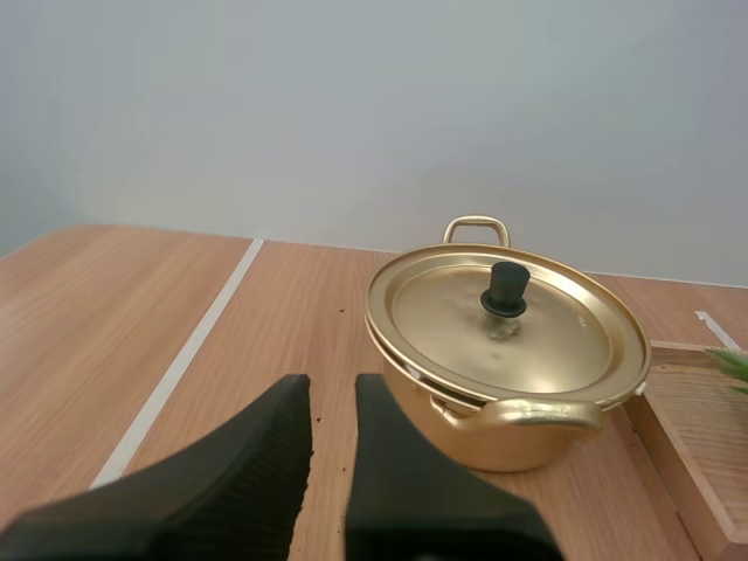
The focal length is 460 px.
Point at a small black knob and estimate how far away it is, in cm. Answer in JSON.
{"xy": [503, 298], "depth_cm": 26.9}
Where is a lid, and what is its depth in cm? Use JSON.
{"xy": [497, 321], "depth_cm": 26.6}
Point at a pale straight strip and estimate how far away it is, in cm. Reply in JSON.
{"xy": [115, 461], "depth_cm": 25.2}
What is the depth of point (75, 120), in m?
0.439
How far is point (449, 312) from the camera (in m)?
0.273
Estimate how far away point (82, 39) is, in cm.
39.7
